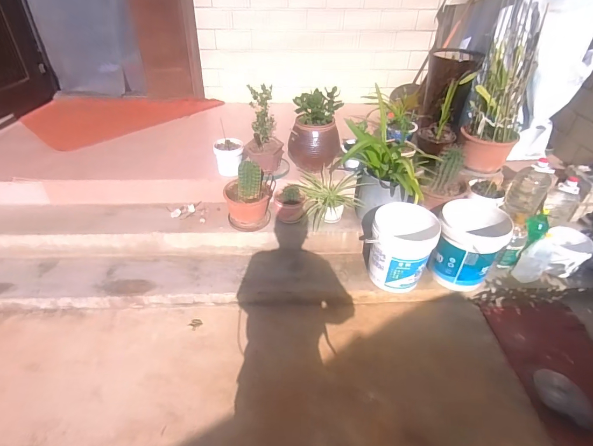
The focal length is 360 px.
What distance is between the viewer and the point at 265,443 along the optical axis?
1.277 m

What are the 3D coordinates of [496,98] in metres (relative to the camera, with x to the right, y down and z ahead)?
(1.008, -0.627, 1.850)

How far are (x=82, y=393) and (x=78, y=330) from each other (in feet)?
1.044

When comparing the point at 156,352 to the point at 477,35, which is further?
the point at 477,35

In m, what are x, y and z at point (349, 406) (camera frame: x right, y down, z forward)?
(0.202, 0.707, 1.381)

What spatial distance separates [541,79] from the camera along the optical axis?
1.913 meters

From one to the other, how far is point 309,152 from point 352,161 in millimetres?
238

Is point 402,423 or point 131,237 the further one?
point 131,237

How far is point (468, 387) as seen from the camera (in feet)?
4.925

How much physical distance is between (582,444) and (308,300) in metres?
1.159

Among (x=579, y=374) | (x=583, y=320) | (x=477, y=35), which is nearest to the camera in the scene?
(x=579, y=374)

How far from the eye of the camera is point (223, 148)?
192.4 cm

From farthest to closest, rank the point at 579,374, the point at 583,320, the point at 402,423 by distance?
the point at 583,320, the point at 579,374, the point at 402,423

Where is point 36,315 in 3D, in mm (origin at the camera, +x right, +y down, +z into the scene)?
(-1262, 451, 1701)

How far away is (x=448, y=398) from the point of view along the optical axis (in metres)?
1.470

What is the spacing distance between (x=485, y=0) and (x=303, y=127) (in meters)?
1.310

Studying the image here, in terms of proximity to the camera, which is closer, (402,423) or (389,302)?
(402,423)

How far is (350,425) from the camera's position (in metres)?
1.326

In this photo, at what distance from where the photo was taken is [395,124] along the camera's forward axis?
2223mm

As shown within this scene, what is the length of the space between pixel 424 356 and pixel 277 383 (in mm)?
672

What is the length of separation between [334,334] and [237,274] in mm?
565

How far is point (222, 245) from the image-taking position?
1.877m

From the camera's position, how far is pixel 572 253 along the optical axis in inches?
70.35
